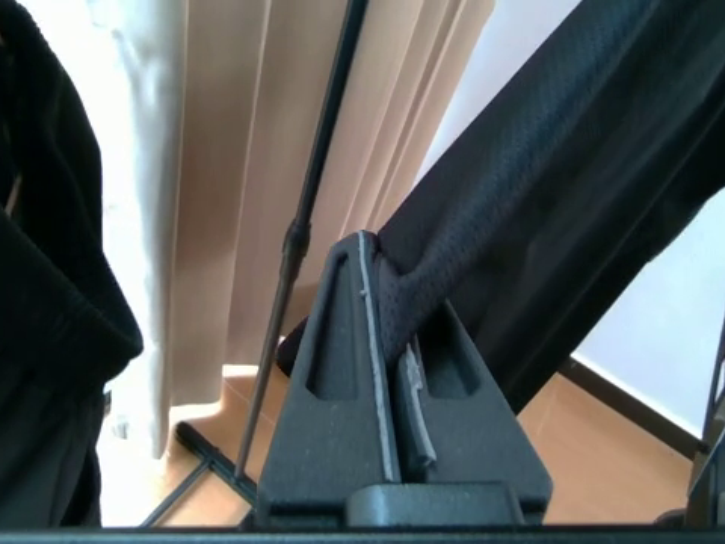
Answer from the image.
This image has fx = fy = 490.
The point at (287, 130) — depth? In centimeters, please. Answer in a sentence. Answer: Seen from the camera, the point at (287, 130) lies at a depth of 86.7 cm.
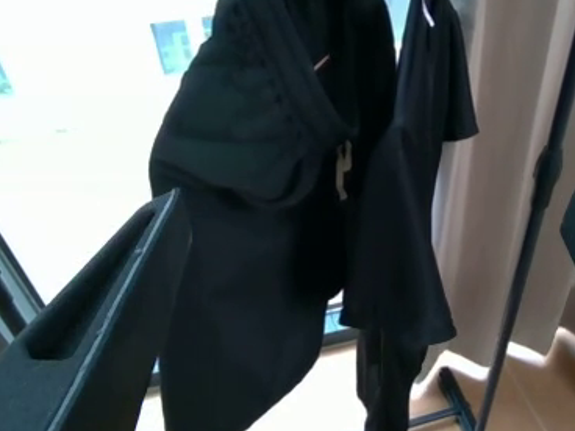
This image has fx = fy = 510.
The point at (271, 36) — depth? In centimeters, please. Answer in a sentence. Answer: Seen from the camera, the point at (271, 36) lies at a depth of 34.3 cm.
